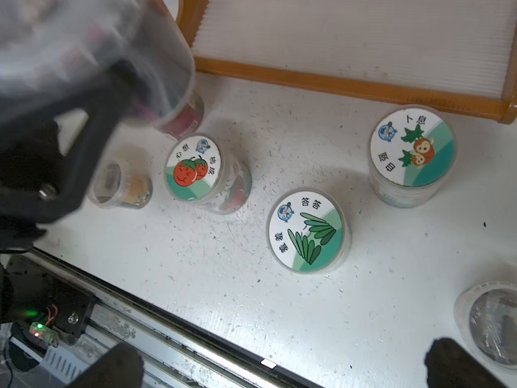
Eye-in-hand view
* **measured fingertip distance to the held tub @ 49,17:** 12.3 cm
